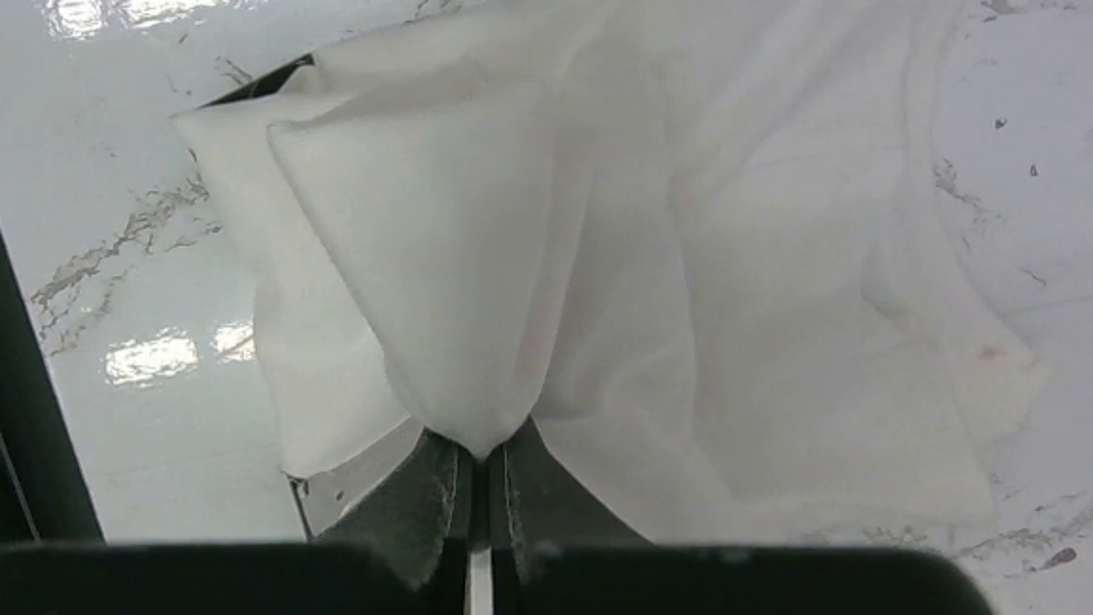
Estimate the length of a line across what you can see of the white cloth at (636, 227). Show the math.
Physical size ≈ 23.8 cm
Edges: (261, 283), (931, 184)
Apparent size = √((931 − 261)² + (283 − 184)²) = 677 px
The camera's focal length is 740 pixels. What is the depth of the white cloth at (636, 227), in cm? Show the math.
Distance = focal length × physical size / apparent size = 740 × 23.8 / 677 = 26.0 cm
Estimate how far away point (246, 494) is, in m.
0.288
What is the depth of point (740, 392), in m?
0.283
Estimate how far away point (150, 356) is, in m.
0.273
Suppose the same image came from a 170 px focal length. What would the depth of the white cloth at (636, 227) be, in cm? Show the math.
Distance = focal length × physical size / apparent size = 170 × 23.8 / 677 = 6.0 cm
